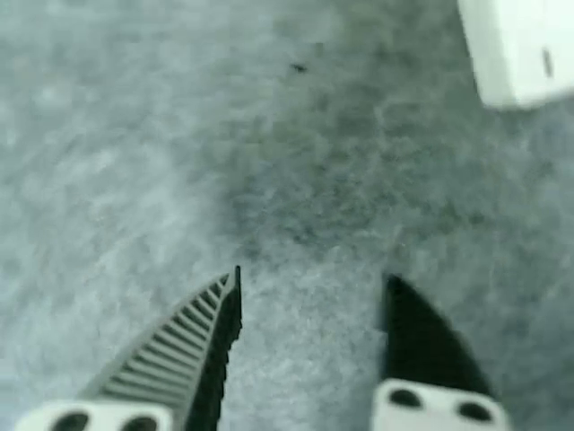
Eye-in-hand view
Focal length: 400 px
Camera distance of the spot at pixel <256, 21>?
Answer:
About 0.12 m
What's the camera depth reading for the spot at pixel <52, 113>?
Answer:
About 0.12 m
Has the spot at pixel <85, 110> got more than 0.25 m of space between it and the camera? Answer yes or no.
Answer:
No
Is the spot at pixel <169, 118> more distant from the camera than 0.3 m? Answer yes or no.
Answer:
No
